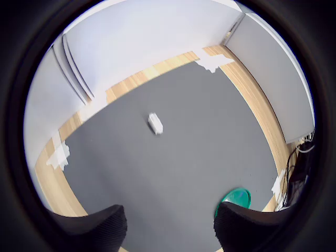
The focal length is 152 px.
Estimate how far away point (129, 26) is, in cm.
12.5
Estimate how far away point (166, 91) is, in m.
0.25
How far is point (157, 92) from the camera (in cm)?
24.7
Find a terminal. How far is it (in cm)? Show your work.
Position in the image: (155, 124)
Edge pixels: (149, 113), (160, 133)
Size in the image = sqrt((160 - 149)**2 + (133 - 113)**2) = 23 px
Real size ~ 3.3 cm
Depth = focal length * real size / size in the image = 152 * 3.3 / 23 = 21.8 cm
